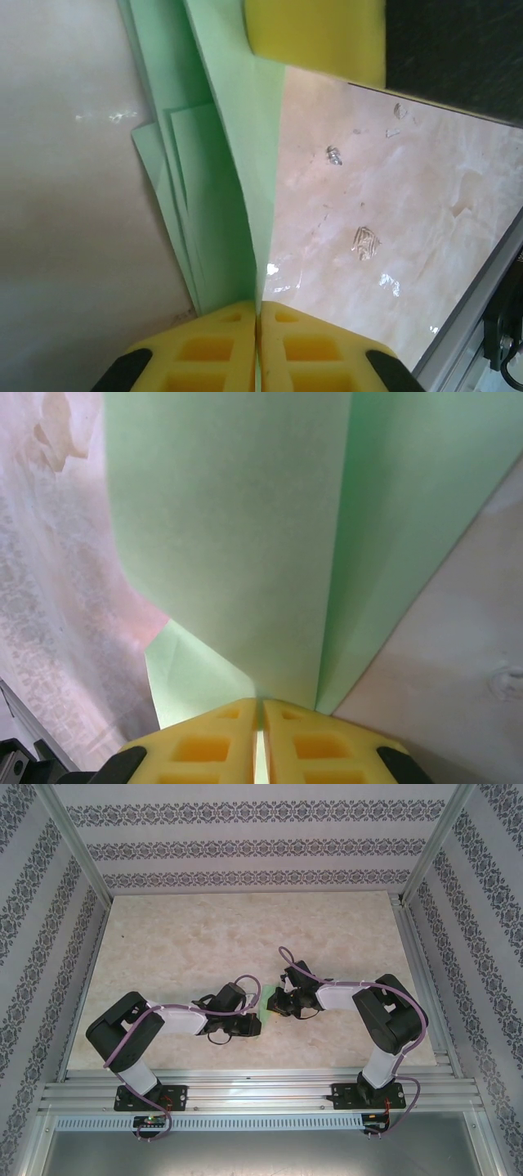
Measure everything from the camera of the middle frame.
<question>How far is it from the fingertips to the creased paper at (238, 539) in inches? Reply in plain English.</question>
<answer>About 2.0 inches from the creased paper at (238, 539).</answer>
